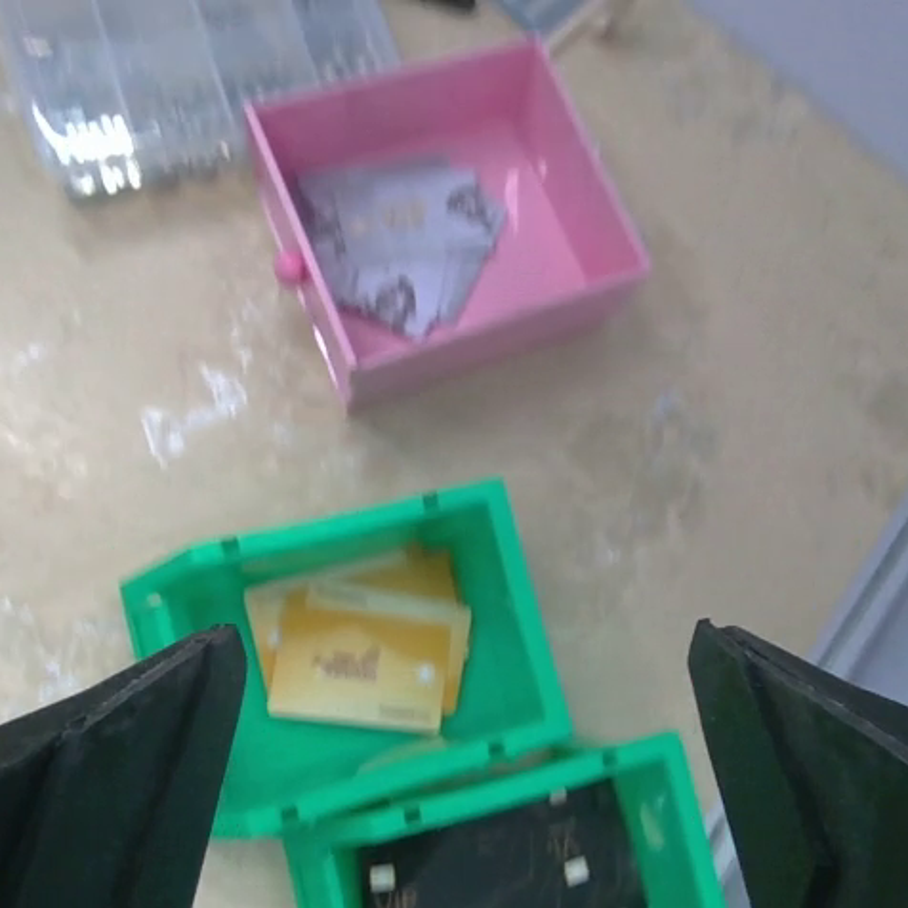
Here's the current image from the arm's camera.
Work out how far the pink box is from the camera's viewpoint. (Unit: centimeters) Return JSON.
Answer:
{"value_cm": 48.3}
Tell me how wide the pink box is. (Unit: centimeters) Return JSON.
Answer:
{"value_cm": 17.9}
